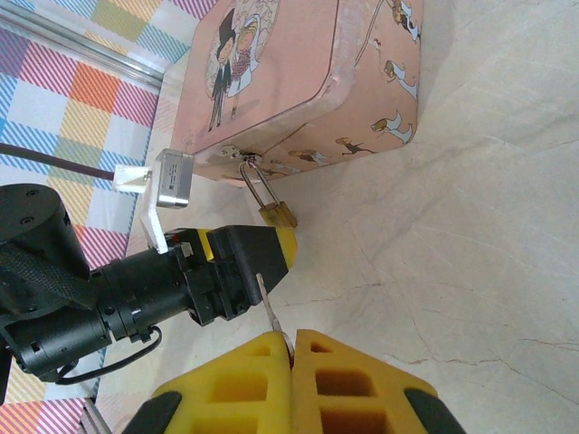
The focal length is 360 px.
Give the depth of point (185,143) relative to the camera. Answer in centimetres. roughly 32.4 centimetres
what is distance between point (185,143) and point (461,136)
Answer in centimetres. roughly 22.8 centimetres
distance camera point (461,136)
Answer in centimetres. roughly 21.9 centimetres
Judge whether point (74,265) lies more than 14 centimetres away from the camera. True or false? true
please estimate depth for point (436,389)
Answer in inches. roughly 7.8 inches
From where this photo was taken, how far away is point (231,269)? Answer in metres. roughly 0.248 metres
